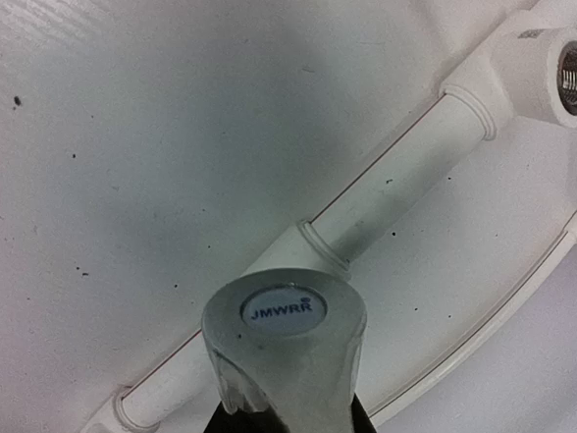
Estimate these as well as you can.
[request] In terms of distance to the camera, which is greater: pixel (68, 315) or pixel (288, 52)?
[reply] pixel (68, 315)
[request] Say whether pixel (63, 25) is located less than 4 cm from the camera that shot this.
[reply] No
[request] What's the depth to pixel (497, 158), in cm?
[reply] 19.7
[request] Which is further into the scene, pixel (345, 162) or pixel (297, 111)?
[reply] pixel (345, 162)
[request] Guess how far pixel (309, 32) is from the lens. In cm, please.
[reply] 10.2
